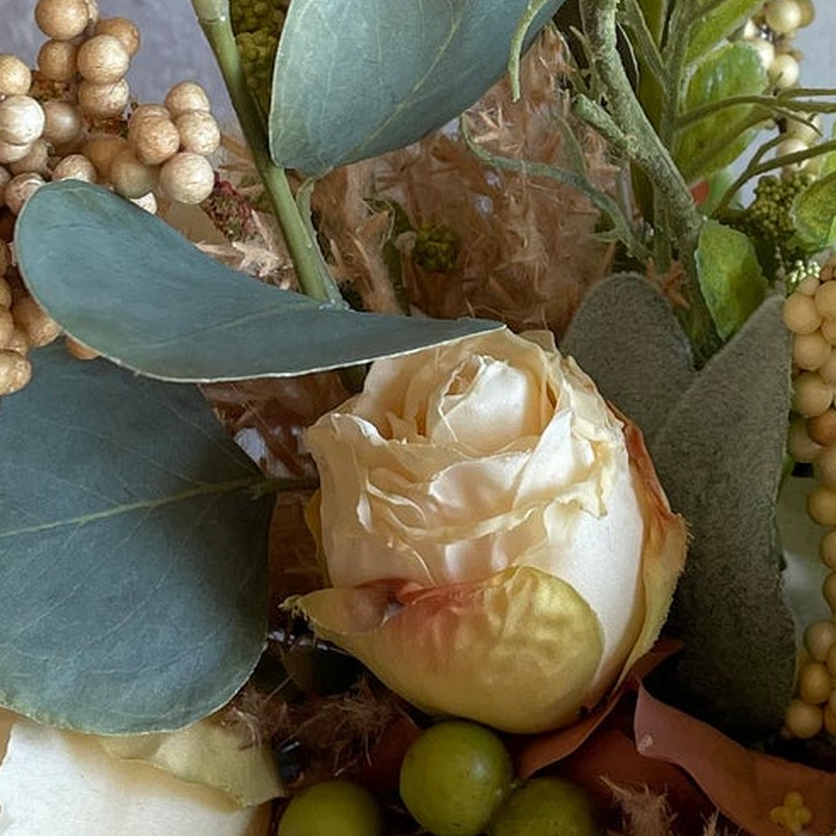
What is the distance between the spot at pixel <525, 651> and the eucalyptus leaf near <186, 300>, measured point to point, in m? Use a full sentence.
The distance of the spot at pixel <525, 651> from the eucalyptus leaf near <186, 300> is about 0.067 metres.
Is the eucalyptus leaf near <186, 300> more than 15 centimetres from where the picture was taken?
yes
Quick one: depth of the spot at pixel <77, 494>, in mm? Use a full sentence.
The spot at pixel <77, 494> lies at roughly 414 millimetres from the camera.
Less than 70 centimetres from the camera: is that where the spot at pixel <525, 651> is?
yes
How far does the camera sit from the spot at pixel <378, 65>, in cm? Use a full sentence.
The depth of the spot at pixel <378, 65> is 41.5 centimetres.
